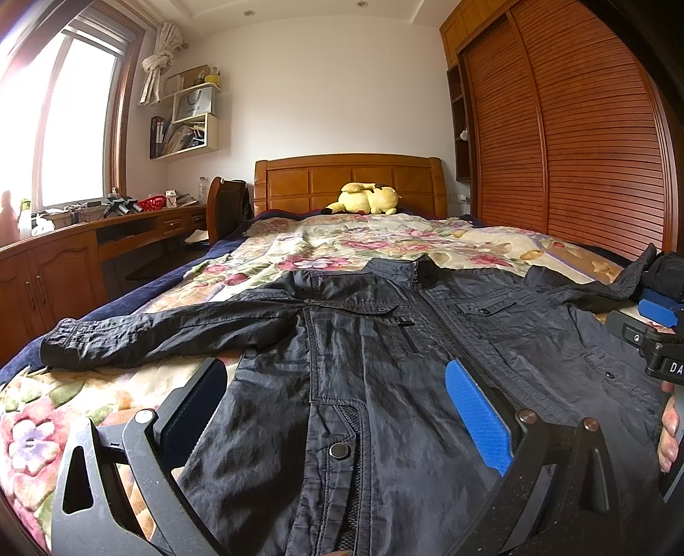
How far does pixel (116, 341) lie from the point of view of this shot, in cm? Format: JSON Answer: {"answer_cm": 27.3}
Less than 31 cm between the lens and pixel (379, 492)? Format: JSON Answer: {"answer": true}
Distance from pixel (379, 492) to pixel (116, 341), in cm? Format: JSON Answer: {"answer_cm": 37.3}
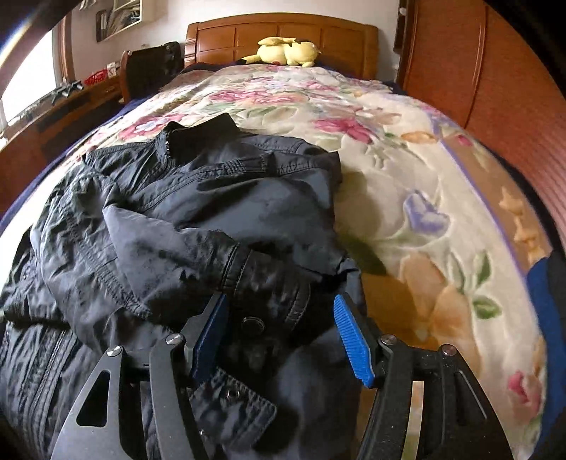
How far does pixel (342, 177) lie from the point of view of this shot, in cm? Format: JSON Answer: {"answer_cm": 27.9}
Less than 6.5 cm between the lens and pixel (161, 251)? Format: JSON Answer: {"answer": false}
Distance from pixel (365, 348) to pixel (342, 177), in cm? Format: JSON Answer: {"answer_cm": 25.0}
